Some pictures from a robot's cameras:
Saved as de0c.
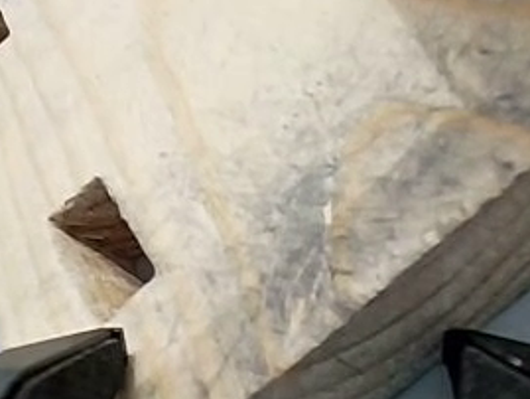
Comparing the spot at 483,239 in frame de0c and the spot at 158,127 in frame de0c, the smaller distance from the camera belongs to the spot at 483,239 in frame de0c.
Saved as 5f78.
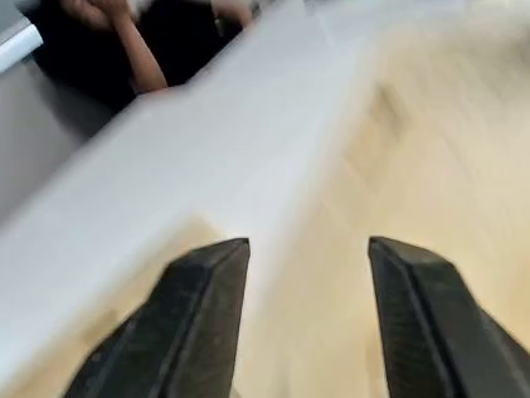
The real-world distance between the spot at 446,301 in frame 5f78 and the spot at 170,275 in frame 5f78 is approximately 0.050 m.
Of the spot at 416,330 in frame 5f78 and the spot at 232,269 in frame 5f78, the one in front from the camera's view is the spot at 416,330 in frame 5f78.
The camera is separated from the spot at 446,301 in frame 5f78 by 0.060 m.
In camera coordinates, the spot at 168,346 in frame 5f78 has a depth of 0.059 m.
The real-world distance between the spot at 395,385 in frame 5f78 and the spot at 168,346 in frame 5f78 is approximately 0.043 m.
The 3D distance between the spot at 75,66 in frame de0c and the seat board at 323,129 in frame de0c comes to 0.079 m.
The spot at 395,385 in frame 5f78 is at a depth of 0.069 m.
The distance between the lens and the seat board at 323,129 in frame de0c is 0.106 m.
